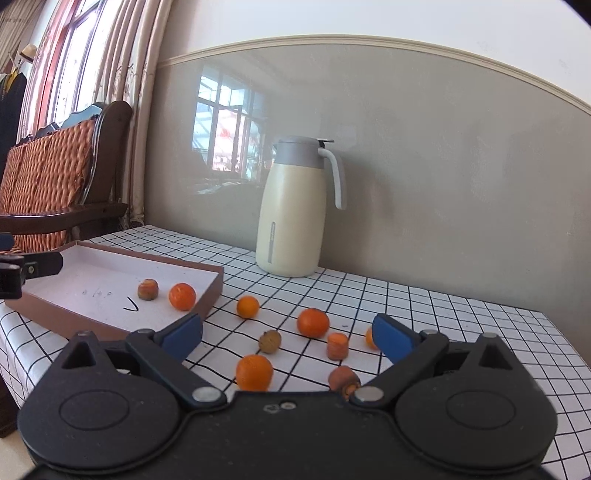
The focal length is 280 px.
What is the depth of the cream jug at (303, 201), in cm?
54.4
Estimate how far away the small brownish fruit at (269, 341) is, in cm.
31.7
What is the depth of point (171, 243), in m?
0.658
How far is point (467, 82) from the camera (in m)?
0.439
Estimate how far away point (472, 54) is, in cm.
40.7
